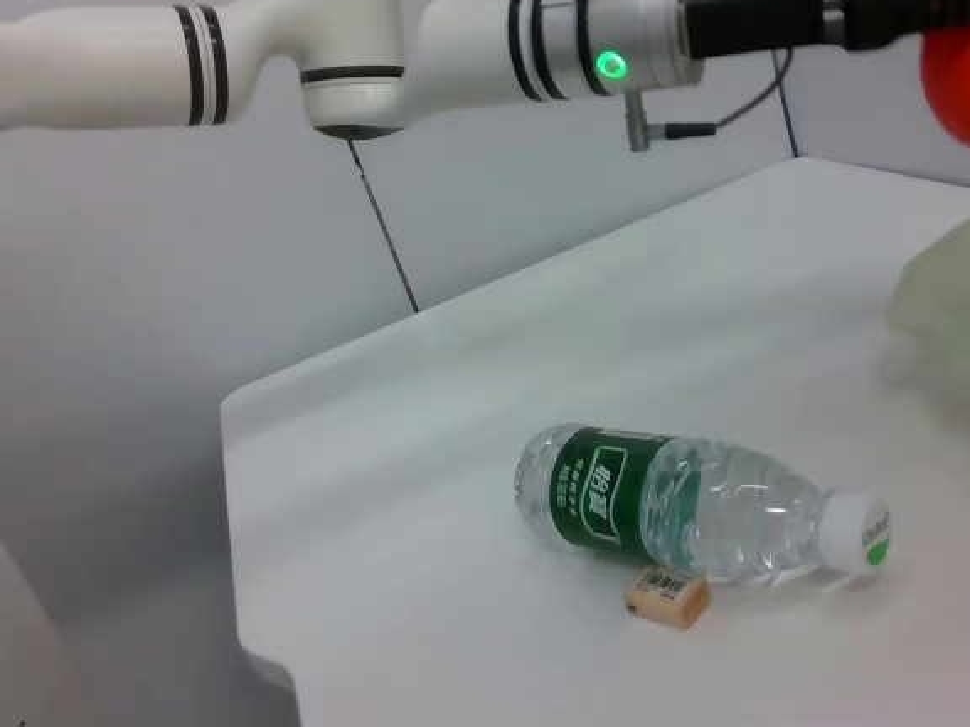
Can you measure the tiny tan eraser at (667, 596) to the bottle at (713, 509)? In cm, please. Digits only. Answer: 4.3
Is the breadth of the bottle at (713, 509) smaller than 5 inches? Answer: yes
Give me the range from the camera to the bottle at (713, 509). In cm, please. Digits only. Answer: 43.9
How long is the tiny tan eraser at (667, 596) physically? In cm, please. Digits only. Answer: 3.3
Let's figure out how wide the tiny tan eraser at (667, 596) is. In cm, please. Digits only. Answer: 2.3
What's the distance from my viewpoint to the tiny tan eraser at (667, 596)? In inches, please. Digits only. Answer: 17.5
